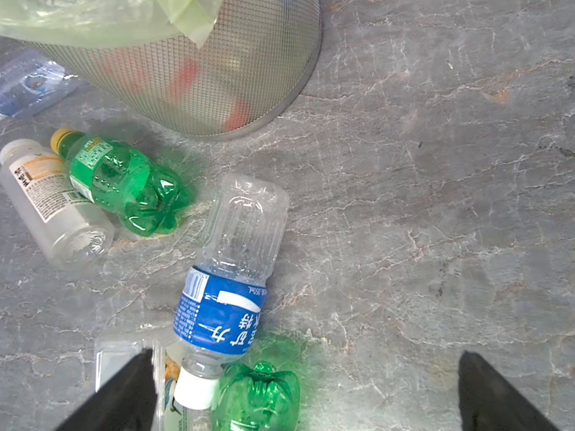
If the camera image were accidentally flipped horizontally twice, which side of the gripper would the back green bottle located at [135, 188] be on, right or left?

Left

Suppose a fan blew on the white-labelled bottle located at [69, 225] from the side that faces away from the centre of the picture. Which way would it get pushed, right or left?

Right

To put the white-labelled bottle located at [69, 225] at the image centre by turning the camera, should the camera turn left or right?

Left

